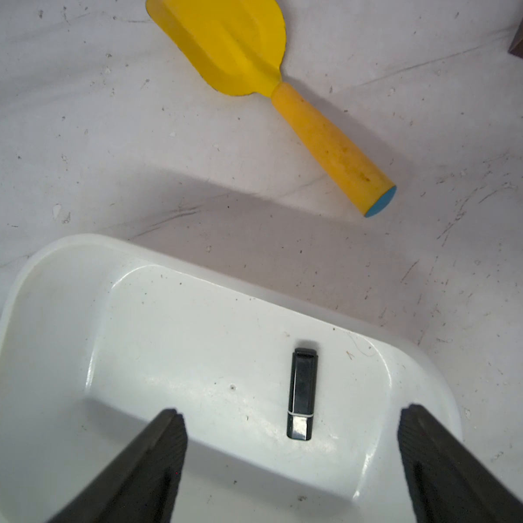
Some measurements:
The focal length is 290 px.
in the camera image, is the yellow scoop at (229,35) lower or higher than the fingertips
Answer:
higher
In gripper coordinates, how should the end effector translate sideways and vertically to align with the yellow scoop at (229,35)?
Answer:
left by 4.4 centimeters, then up by 12.5 centimeters
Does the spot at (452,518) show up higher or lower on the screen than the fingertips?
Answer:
lower
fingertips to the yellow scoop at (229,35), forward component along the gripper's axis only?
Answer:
~18.5 centimeters
